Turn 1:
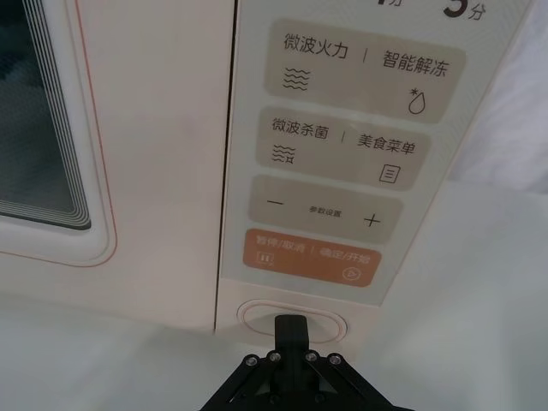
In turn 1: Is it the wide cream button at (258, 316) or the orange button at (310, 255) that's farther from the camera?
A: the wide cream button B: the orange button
A
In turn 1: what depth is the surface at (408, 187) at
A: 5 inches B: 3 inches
A
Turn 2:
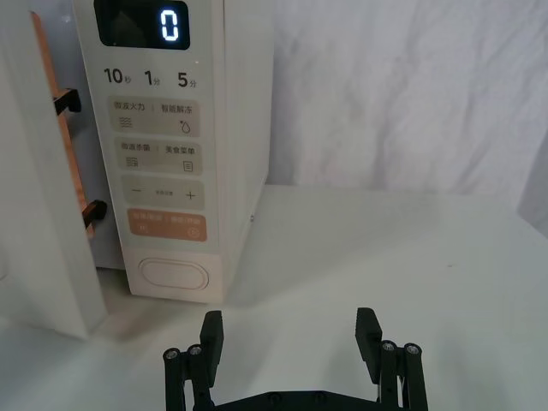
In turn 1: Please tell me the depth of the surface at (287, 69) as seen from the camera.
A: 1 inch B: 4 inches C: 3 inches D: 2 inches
B
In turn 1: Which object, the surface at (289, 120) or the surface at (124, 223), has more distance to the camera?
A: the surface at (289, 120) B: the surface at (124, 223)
B
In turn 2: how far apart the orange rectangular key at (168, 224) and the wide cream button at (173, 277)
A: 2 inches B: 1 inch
A
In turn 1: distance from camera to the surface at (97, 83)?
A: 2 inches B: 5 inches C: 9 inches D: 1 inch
B
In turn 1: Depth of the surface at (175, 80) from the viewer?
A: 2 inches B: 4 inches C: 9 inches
B
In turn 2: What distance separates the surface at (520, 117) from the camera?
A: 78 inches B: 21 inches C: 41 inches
B
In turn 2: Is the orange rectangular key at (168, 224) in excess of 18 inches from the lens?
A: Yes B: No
B
